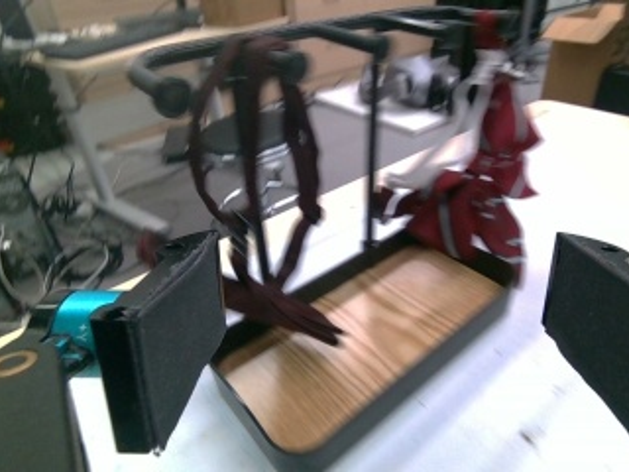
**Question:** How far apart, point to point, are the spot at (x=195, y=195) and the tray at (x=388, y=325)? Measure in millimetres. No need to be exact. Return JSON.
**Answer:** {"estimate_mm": 1664}

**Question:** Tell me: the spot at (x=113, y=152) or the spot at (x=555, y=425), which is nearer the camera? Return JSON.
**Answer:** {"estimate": "spot at (x=555, y=425)"}

